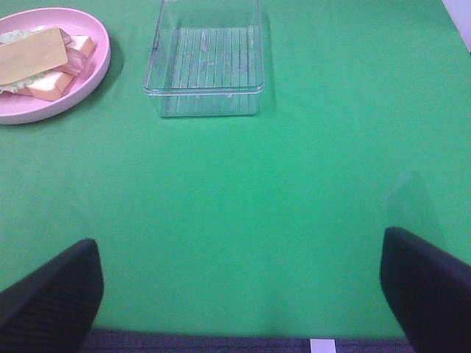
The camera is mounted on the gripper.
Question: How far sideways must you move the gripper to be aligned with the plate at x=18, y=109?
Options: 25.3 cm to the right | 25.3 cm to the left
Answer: 25.3 cm to the left

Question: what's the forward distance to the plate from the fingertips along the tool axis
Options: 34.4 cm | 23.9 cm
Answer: 34.4 cm

